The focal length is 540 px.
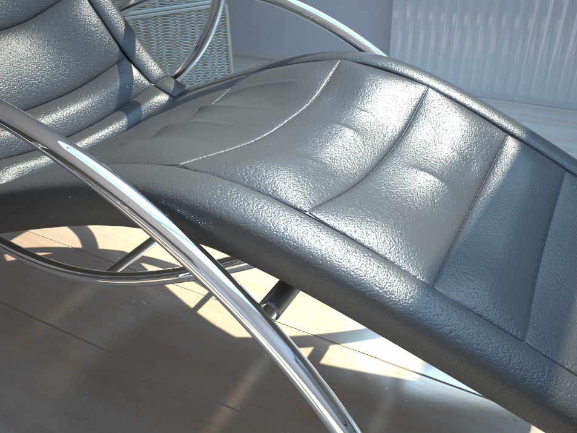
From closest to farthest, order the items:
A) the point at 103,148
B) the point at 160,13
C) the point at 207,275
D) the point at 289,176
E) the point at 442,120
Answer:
the point at 207,275 → the point at 289,176 → the point at 442,120 → the point at 103,148 → the point at 160,13

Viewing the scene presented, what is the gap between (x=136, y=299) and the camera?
1.34m

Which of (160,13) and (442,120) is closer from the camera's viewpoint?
(442,120)

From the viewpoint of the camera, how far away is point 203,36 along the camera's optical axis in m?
1.40

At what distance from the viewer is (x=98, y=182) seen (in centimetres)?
65

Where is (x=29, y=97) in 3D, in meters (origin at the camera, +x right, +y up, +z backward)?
(-0.60, 0.27, -1.24)

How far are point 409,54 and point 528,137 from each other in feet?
5.26

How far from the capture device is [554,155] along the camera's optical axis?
1022 mm

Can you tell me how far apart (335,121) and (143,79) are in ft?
2.33

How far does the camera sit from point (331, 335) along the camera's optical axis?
1215mm

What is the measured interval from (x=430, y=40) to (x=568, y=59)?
58 cm

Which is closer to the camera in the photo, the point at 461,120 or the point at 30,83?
the point at 461,120

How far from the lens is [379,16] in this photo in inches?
103

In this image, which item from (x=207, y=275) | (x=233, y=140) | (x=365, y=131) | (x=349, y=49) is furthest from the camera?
(x=349, y=49)

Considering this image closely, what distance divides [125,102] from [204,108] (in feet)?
1.29

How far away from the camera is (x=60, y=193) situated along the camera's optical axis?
78 centimetres

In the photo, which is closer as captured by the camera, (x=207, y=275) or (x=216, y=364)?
(x=207, y=275)

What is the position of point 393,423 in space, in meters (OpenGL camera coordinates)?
(0.20, -0.39, -1.01)

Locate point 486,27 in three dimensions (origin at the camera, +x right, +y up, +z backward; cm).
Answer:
(85, 81, -230)

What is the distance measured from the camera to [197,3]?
2253 mm

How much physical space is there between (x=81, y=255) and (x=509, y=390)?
4.04 ft

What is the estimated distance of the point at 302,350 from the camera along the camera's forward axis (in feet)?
3.87

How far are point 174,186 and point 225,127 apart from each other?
293 mm
